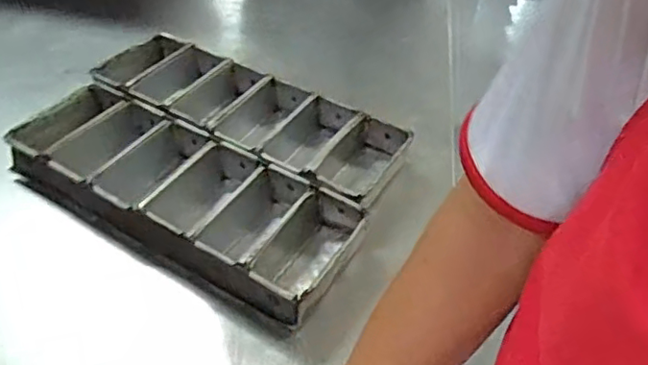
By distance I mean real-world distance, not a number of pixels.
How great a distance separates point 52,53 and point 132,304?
1.978 feet

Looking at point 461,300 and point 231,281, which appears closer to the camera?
point 461,300

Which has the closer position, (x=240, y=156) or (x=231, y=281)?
(x=231, y=281)

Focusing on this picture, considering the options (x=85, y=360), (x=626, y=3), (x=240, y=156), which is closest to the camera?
(x=626, y=3)

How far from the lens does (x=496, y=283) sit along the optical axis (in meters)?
0.41

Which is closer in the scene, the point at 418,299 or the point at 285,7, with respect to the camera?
the point at 418,299

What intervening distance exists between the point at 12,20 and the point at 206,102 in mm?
449

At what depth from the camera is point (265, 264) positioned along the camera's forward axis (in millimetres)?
717

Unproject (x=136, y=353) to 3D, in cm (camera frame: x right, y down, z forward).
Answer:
(-19.9, 18.3, 64.5)

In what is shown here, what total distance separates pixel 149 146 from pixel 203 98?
5.70 inches

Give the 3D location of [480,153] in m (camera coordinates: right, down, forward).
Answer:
(0.099, -0.019, 0.383)

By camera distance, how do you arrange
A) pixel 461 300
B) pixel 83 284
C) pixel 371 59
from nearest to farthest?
pixel 461 300 → pixel 83 284 → pixel 371 59

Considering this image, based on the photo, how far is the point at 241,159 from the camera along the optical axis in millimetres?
803

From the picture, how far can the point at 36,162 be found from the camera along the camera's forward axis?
30.54 inches

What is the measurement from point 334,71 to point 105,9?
53.4 centimetres

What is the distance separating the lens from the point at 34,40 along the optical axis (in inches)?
42.48

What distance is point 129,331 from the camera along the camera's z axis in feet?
2.19

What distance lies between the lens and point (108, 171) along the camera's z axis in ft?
2.50

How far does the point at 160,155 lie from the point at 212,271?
0.21 metres

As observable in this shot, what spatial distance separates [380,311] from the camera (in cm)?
44.3

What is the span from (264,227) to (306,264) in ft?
0.28

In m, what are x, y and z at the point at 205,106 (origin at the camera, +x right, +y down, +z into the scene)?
(-0.179, -0.116, 0.922)

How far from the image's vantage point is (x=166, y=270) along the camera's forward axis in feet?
2.35
